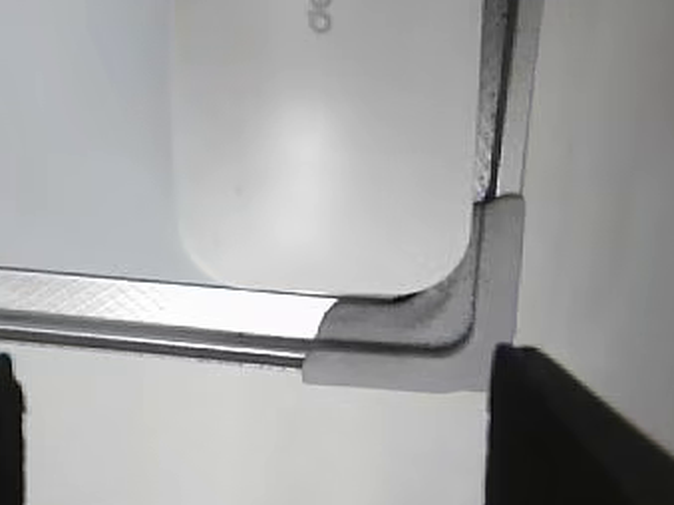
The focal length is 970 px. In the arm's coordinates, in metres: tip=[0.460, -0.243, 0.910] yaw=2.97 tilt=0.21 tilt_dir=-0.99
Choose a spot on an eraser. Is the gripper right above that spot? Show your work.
Eraser: at (325, 70)
Where the gripper would land: (299, 226)
Error right in the image ≈ 0.004 m
Error up in the image ≈ 0.033 m
Image right, in the arm's axes = (cos(yaw), sin(yaw)) = (cos(2.97), sin(2.97)) = (-0.985, 0.171)
Image up, in the arm's axes = (-sin(yaw), cos(yaw)) = (-0.171, -0.985)
Move = error right × image right + error up × image up = 0.004 × (-0.985, 0.171) + 0.033 × (-0.171, -0.985) = (-0.010, -0.032) m
Goal = tip + move = (0.460, -0.243) + (-0.010, -0.032) = (0.450, -0.275) m
Length of the move = √((-0.010)² + (-0.032)²) = 0.034 m
Lined up (within 0.02 m)? 0.034 ≥ 0.02, so no
